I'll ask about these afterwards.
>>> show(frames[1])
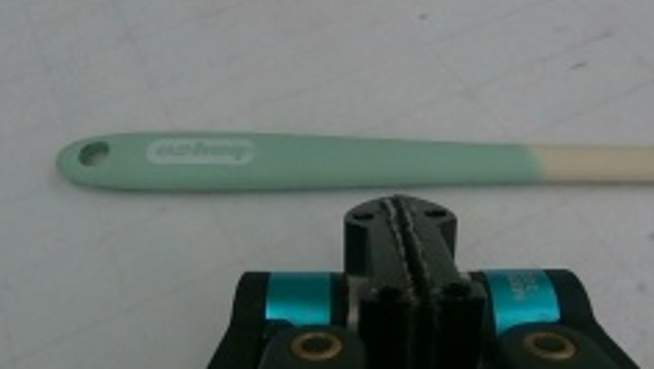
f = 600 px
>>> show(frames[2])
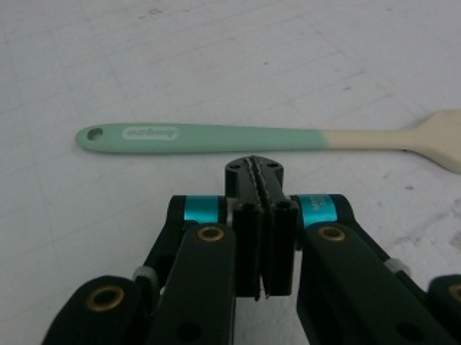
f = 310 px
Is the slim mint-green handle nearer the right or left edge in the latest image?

left

